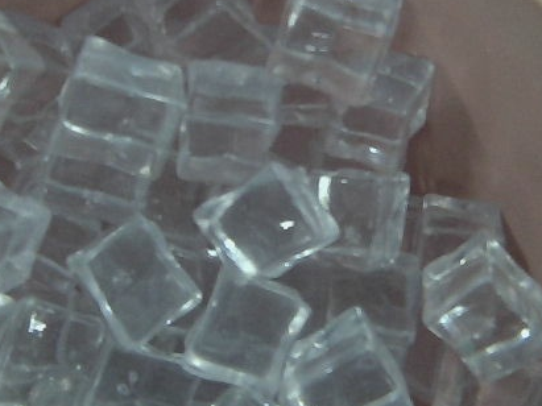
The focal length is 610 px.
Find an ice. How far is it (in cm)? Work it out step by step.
Pixel: (485, 307)
Edge pixels: (451, 346), (526, 274)
Apparent size = √((526 - 451)² + (346 - 274)²) = 104 px
Actual size ≈ 2.5 cm
Distance = focal length × actual size / apparent size = 610 × 2.5 / 104 = 14.7 cm
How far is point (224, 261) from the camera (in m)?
0.141
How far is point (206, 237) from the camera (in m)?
0.141
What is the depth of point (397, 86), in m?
0.150
